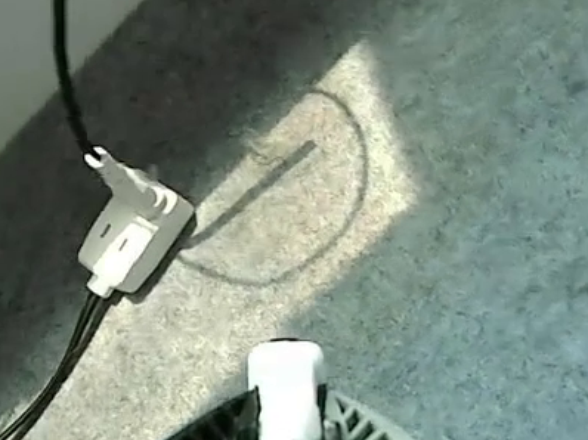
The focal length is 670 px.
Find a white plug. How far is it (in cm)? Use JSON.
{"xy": [287, 380], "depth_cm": 13.6}
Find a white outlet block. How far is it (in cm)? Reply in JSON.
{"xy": [130, 234], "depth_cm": 32.5}
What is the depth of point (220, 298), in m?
0.312
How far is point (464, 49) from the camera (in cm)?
30.0
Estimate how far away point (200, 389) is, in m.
0.306
